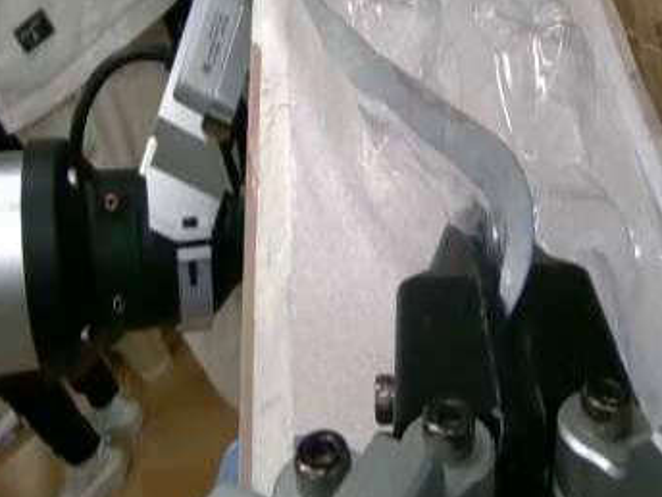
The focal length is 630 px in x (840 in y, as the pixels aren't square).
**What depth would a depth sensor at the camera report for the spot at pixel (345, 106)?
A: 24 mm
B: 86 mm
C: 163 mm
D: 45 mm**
C

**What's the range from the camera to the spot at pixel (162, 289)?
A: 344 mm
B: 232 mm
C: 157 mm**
B

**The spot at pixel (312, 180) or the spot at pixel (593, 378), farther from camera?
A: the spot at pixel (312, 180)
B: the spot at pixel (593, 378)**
A

